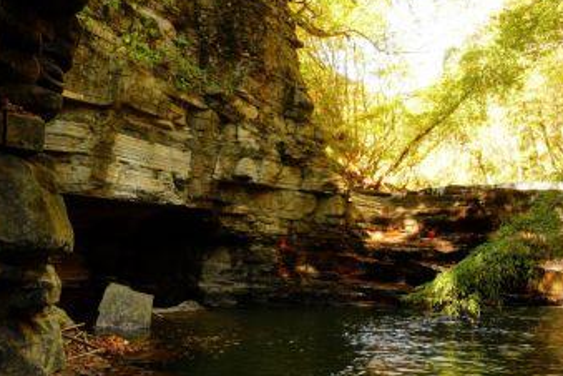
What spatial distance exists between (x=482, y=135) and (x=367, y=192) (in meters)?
12.1

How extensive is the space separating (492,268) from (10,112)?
15.7 m

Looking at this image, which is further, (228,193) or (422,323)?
(228,193)

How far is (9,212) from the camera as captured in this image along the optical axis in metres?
5.19

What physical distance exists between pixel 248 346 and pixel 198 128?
7756 millimetres

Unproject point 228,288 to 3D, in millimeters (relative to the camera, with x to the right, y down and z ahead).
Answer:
(-1791, 3330, 20954)

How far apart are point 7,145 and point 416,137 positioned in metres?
25.8

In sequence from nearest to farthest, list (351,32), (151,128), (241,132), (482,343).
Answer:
(482,343) → (151,128) → (241,132) → (351,32)

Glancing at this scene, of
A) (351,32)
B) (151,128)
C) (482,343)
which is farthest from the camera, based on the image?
(351,32)

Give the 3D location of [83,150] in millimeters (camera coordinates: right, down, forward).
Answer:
(-4900, -938, 15133)

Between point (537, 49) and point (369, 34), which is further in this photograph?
point (369, 34)

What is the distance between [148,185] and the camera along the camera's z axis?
55.3ft

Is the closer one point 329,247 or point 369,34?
point 329,247

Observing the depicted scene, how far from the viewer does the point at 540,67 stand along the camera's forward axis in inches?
632

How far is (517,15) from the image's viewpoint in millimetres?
16837

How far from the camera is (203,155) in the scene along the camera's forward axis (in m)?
19.1

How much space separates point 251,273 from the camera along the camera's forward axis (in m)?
21.3

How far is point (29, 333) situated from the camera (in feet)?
17.7

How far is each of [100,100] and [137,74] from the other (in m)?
1.50

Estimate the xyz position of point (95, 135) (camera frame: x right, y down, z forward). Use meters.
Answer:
(-4.69, -1.33, 15.35)

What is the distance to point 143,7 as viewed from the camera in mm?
16927

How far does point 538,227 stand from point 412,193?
6583 millimetres

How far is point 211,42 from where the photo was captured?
19842mm
